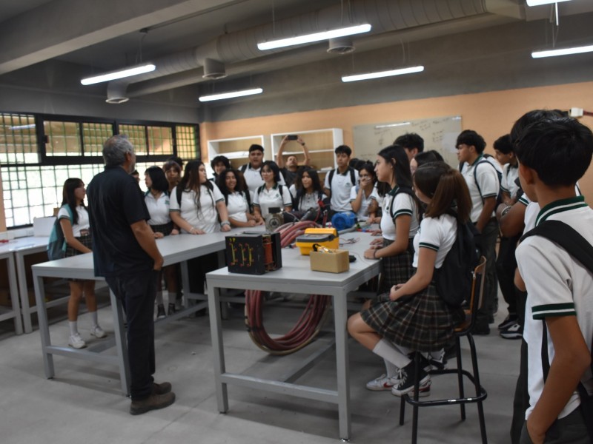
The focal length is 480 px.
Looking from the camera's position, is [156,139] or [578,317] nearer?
[578,317]

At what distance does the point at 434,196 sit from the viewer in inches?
90.9

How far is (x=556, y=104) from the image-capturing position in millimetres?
7617

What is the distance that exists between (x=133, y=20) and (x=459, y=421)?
4984 millimetres

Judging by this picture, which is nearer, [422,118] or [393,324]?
[393,324]

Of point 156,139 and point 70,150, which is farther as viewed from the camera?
point 156,139

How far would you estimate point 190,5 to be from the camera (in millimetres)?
4875

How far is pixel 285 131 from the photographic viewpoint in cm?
1027

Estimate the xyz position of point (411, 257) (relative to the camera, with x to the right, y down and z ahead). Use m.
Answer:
(0.67, 0.21, 2.80)

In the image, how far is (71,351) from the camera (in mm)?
3260

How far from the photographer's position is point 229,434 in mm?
2533

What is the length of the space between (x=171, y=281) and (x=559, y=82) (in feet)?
22.0

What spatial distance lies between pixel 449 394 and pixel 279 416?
3.30ft

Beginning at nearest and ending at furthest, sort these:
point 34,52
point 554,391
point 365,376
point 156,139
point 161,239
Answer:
point 554,391, point 365,376, point 161,239, point 34,52, point 156,139

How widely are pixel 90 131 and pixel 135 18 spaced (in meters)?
4.08

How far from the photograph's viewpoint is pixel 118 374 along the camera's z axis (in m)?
3.43

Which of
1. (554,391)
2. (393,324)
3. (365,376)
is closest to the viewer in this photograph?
(554,391)

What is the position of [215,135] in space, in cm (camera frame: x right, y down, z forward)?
(-190, -204, 1126)

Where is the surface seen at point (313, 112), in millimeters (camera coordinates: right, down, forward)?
(359, -2271, 9898)

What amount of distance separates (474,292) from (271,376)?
1592 mm

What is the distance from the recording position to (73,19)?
5656mm

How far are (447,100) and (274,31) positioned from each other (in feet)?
12.1

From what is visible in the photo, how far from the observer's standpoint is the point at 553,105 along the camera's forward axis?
7.64 meters
